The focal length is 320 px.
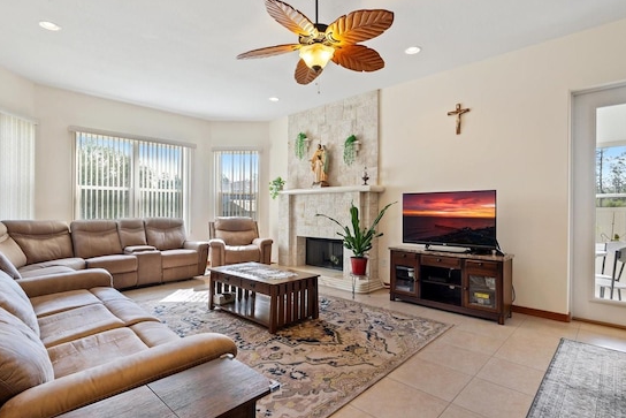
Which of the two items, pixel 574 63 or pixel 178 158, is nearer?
pixel 574 63

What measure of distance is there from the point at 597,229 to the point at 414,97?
2.58 metres

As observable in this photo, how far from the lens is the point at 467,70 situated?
403 centimetres

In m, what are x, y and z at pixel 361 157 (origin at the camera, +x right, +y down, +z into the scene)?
(0.77, -0.82, 5.13)

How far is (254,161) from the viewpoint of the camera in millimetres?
6690

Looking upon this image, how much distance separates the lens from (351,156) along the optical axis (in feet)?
17.0

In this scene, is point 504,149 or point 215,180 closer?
point 504,149

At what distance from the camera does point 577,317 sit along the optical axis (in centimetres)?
350

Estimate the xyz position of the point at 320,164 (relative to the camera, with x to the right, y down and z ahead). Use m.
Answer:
(0.12, -0.77, 5.51)

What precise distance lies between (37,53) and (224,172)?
3.45 meters

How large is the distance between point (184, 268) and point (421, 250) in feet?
11.4

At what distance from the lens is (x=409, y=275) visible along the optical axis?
4.03m

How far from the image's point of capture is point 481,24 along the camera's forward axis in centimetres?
312

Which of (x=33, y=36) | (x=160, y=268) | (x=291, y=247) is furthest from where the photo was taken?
(x=291, y=247)

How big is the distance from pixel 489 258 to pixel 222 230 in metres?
4.32

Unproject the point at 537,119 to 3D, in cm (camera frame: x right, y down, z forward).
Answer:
(243, -97, 355)

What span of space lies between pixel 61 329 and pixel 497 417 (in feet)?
8.38

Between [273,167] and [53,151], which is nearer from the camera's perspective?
[53,151]

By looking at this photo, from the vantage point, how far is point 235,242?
591 cm

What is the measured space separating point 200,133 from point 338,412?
5853 millimetres

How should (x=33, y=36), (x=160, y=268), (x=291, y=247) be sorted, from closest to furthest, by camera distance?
1. (x=33, y=36)
2. (x=160, y=268)
3. (x=291, y=247)

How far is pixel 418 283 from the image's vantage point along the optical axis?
390cm

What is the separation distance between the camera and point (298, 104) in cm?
560
